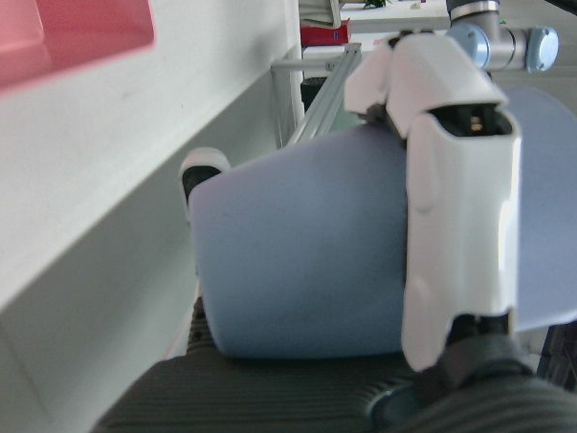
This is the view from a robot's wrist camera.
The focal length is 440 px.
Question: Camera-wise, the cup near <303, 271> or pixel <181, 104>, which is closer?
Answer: The cup near <303, 271>

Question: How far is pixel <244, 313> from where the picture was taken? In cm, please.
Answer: 10.0 cm

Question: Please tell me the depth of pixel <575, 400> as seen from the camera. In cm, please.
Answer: 6.2 cm

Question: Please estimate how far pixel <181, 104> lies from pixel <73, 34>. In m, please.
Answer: 0.253 m

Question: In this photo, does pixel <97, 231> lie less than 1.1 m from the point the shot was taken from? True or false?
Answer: True

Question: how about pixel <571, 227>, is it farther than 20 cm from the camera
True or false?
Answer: False

